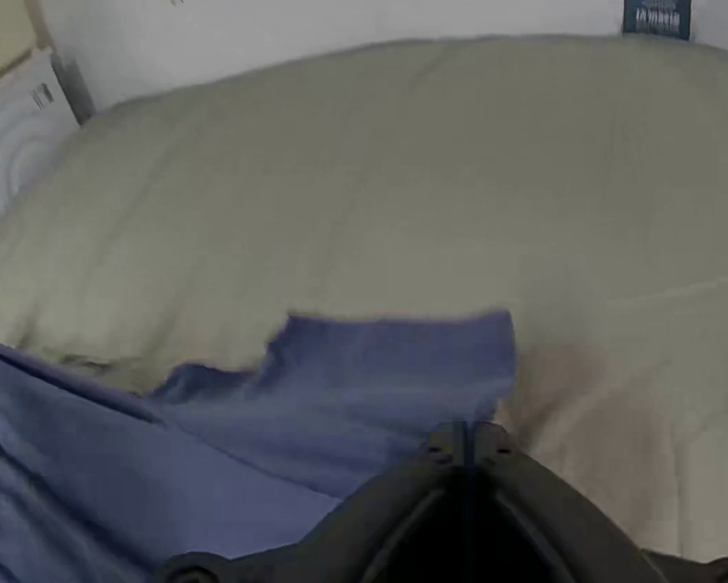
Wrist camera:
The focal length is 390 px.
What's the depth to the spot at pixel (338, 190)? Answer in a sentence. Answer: It's roughly 419 mm from the lens.
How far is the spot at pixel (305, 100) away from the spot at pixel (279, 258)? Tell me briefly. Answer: About 399 mm.
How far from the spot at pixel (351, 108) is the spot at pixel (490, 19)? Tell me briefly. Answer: Just about 492 mm.
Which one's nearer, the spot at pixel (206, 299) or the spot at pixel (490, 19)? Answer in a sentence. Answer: The spot at pixel (206, 299) is the nearer one.
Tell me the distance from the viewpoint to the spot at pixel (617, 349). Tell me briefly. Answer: 222 mm from the camera.
